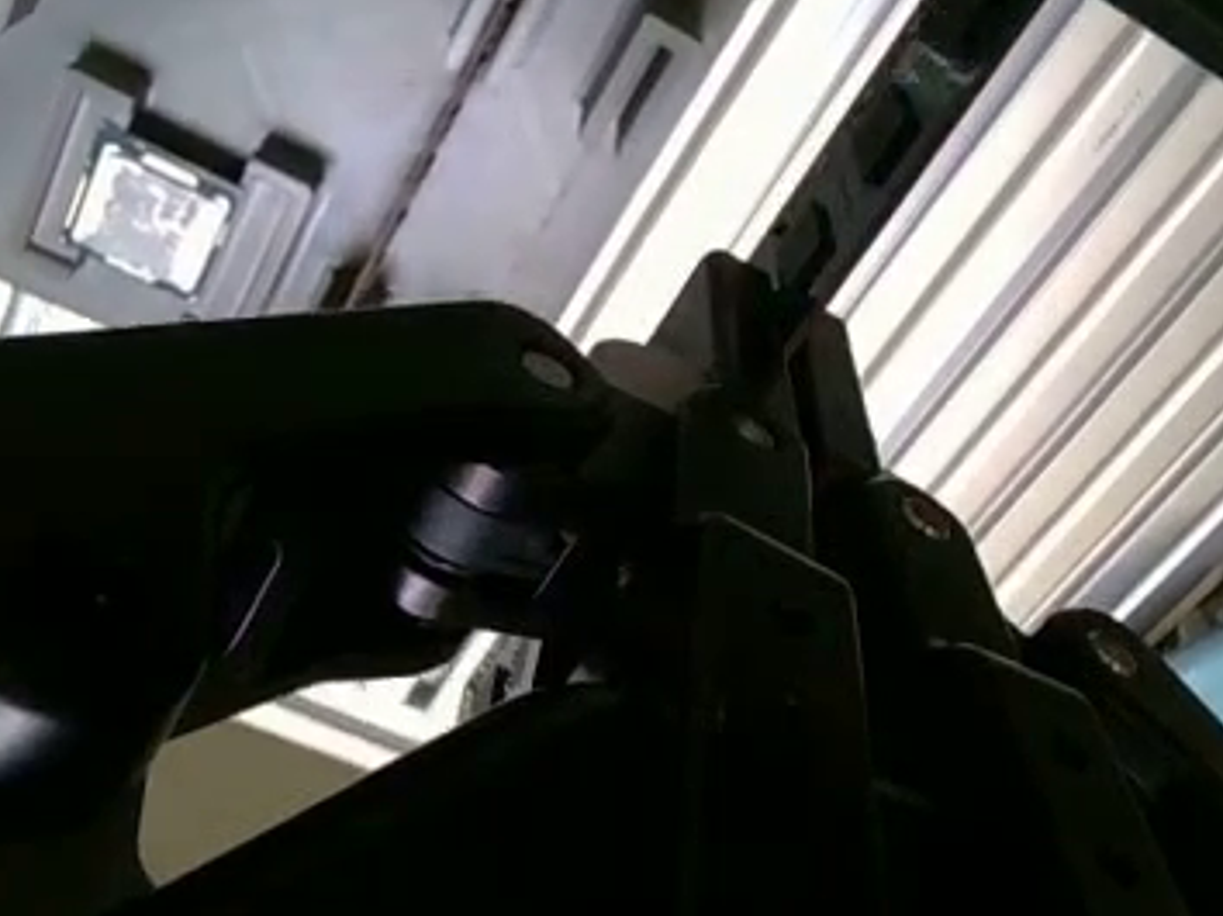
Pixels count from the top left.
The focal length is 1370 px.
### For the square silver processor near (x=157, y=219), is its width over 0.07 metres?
No.

